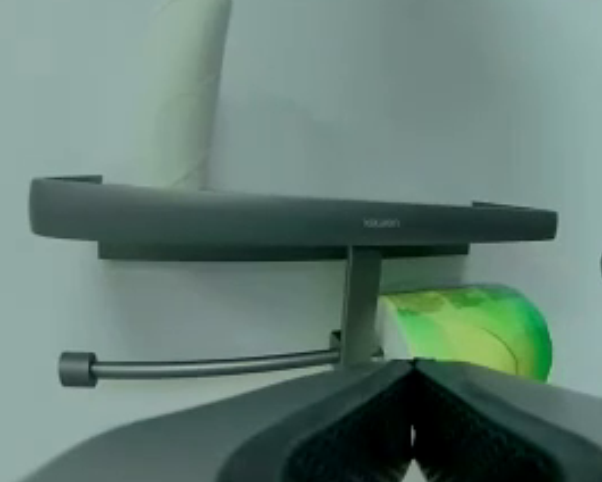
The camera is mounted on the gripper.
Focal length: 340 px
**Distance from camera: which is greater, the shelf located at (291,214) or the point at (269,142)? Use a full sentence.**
Between the point at (269,142) and the shelf located at (291,214), the one that lies farther from the camera is the point at (269,142).

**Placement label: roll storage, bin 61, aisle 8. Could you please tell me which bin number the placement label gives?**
Bin 61.

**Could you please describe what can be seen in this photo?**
A dark grey shelf is mounted on a pale wall, with a pale tube standing upright towards its left side. Below it are a bare horizontal rod on the left and a green and yellow roll on the right. Dark gripper fingers are visible at the bottom of the view.

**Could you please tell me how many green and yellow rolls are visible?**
There is one green and yellow roll.

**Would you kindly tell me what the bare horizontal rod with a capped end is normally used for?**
It is normally used for holding a roll of paper.

